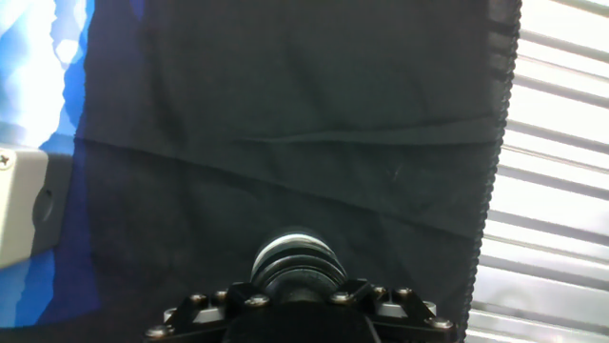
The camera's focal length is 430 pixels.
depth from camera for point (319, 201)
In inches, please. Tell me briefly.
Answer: Around 13.8 inches.
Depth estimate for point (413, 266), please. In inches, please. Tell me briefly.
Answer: The camera is 14.1 inches from point (413, 266).
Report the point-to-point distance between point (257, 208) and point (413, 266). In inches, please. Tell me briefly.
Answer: That's roughly 5.4 inches.
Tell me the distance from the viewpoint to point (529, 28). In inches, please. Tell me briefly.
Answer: Its depth is about 14.6 inches.
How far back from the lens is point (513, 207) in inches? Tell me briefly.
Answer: The camera is 14.6 inches from point (513, 207).
